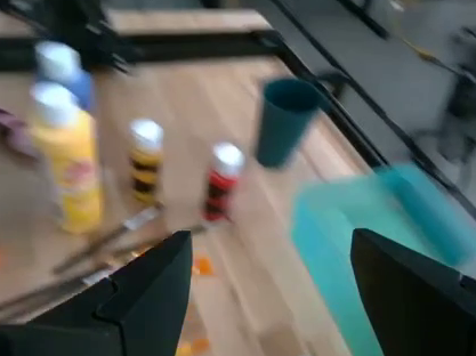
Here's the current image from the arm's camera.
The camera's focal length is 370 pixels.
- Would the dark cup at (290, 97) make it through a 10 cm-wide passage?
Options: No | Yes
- Yes
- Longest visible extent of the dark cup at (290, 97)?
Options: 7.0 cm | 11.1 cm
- 11.1 cm
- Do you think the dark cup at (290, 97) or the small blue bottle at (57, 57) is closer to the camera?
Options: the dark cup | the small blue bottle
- the small blue bottle
